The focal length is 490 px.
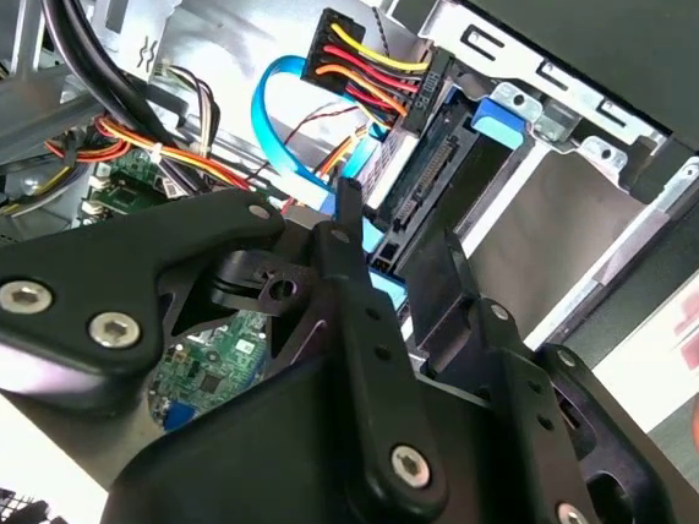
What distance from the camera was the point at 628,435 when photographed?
0.100m

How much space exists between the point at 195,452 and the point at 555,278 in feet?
0.633

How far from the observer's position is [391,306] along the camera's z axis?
9.6 cm

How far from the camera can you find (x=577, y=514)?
0.070 metres

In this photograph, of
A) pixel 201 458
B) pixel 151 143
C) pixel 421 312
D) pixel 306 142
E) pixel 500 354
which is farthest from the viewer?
pixel 306 142

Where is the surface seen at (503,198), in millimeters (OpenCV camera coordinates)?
(55, -23, 172)

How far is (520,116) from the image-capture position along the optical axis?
0.502 feet

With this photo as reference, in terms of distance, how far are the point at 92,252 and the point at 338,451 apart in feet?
0.161

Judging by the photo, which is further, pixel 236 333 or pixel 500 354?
pixel 236 333

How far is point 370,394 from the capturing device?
0.237 ft

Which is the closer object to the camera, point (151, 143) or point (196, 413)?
point (151, 143)

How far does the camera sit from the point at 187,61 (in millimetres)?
298

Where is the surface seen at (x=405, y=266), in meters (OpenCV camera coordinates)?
(0.022, 0.002, 0.189)

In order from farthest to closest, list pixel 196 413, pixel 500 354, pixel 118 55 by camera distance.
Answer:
1. pixel 196 413
2. pixel 118 55
3. pixel 500 354

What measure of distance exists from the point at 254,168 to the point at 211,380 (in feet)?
0.624

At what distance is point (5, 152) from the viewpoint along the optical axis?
20.8 cm

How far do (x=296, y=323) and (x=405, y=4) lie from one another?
90mm

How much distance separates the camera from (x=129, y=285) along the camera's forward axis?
0.074 m

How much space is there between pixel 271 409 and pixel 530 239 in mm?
221

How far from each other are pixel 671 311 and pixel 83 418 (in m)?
0.426

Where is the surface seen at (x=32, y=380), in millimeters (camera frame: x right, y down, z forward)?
(-40, 15, 61)

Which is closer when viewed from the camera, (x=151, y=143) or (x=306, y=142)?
(x=151, y=143)

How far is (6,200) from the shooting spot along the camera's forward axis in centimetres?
33.8
